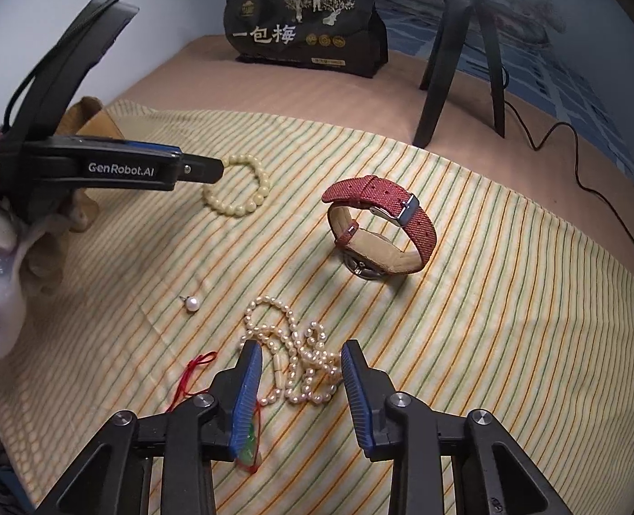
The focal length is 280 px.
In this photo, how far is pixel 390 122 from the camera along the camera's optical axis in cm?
23.8

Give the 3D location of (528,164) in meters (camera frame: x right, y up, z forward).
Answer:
(0.213, 0.097, 0.208)

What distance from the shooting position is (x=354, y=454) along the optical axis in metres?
0.110

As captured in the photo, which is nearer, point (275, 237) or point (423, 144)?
point (275, 237)

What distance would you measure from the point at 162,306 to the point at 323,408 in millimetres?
115

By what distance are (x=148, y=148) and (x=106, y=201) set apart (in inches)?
6.52

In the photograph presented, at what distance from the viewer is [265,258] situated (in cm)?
16.7

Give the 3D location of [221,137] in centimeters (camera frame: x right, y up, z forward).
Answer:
(-8.9, 11.5, 23.6)

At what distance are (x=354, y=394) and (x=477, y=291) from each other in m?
0.109

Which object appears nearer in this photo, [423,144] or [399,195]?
[399,195]

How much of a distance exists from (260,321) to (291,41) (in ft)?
1.159

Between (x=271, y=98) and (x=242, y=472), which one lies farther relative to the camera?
(x=271, y=98)

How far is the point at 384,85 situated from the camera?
0.282 meters

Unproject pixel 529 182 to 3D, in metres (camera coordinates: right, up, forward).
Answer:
(0.197, 0.072, 0.195)

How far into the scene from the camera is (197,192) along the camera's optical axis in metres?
0.202

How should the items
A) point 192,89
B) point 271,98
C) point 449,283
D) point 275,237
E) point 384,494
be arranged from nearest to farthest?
point 384,494
point 449,283
point 275,237
point 271,98
point 192,89

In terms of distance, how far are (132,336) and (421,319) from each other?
0.579ft

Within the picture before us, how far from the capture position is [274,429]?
11.8 cm

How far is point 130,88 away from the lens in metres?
0.374

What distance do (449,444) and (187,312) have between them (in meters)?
0.150

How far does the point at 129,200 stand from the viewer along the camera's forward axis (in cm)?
20.7

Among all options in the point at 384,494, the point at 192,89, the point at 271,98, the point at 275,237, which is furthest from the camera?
the point at 192,89

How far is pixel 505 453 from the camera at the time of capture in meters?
0.045
